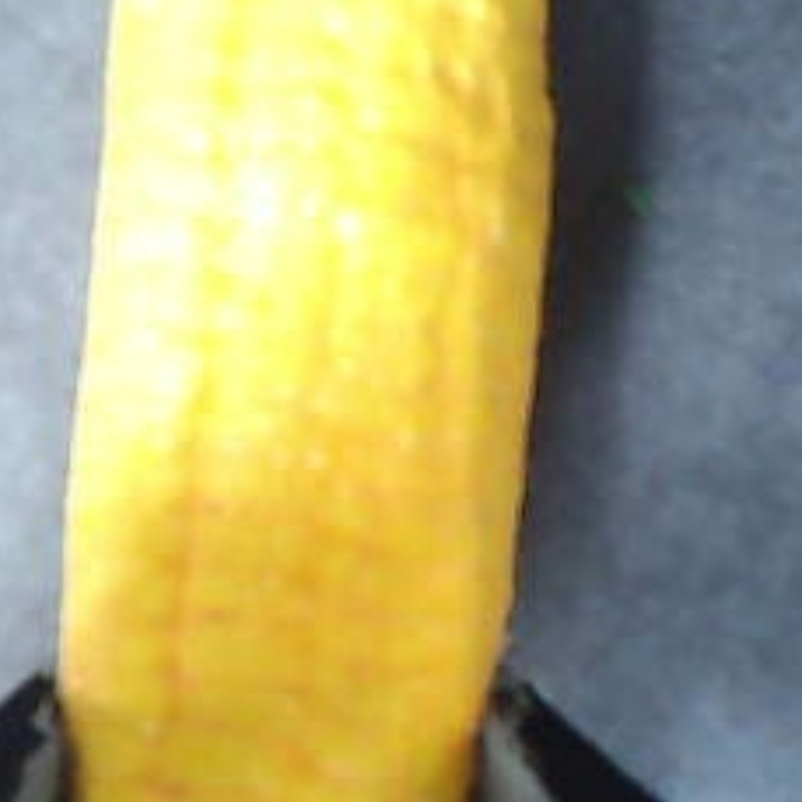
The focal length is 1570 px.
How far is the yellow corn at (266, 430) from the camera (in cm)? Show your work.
Actual span: about 3.4 cm
Edge pixels: (78, 417), (521, 449)
Span in the image = sqrt((521 - 78)^2 + (449 - 417)^2) = 444 px
Distance from the camera = focal length * actual span / span in the image = 1570 * 3.4 / 444 = 12.0 cm
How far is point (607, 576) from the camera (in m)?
0.150
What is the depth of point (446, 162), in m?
0.114
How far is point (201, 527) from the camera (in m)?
0.114
